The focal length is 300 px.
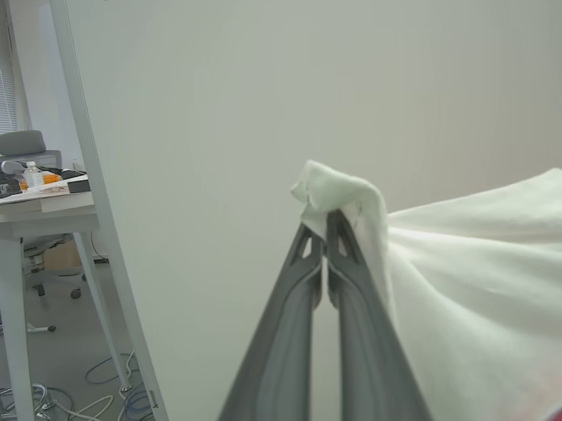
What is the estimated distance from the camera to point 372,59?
0.403m

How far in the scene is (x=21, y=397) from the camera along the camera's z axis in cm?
70.4

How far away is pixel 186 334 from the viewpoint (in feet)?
1.740

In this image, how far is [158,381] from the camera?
530 millimetres

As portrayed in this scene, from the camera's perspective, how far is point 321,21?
370mm

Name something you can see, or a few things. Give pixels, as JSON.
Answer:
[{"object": "garment", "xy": [534, 282]}]

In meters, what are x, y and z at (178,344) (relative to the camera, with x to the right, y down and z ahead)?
(-0.171, 0.227, 0.533)

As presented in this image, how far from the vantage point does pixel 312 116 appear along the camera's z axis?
416mm

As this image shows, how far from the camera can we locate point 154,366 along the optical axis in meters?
0.528

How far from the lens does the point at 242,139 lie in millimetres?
436
